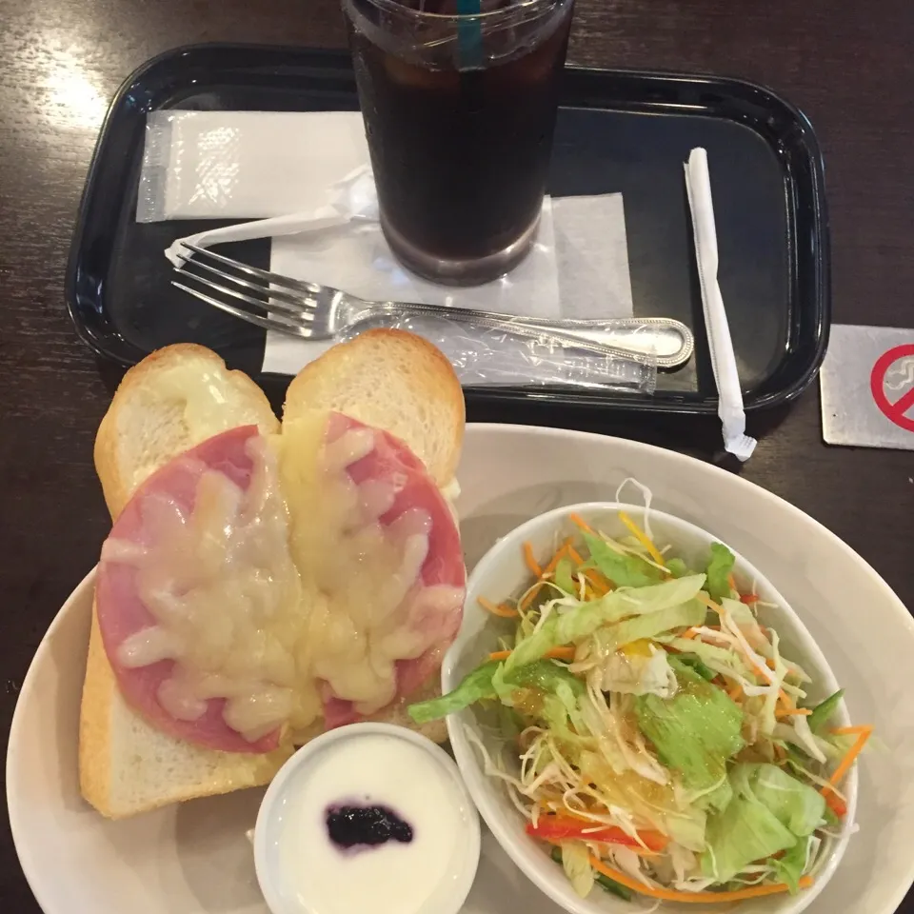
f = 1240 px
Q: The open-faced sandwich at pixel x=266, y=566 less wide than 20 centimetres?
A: Yes.
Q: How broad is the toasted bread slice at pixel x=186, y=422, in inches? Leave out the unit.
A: 5
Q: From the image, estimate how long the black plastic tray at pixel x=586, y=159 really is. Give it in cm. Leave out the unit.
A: 27
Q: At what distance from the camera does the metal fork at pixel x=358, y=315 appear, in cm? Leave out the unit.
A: 42
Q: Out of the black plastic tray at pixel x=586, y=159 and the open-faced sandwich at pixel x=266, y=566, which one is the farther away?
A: black plastic tray
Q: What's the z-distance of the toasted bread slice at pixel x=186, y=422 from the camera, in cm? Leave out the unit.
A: 39
